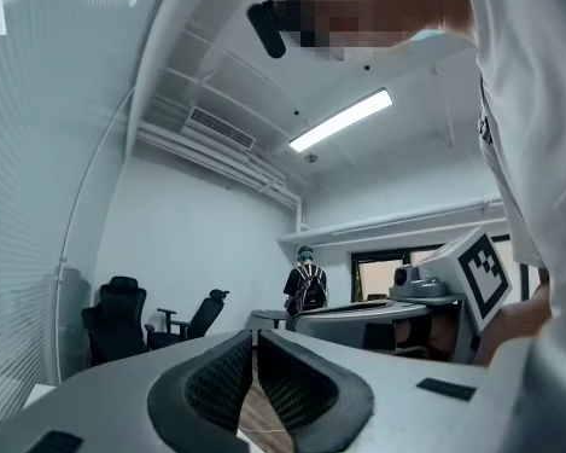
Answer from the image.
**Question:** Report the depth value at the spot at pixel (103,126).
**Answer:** Along the camera's viewing axis, the spot at pixel (103,126) is 0.7m out.

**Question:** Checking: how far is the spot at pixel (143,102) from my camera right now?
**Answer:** The camera is separated from the spot at pixel (143,102) by 1.3m.

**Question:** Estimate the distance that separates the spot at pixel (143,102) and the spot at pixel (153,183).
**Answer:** The spot at pixel (143,102) and the spot at pixel (153,183) sit about 1.1m from each other.

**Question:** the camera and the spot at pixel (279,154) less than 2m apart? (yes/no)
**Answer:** no

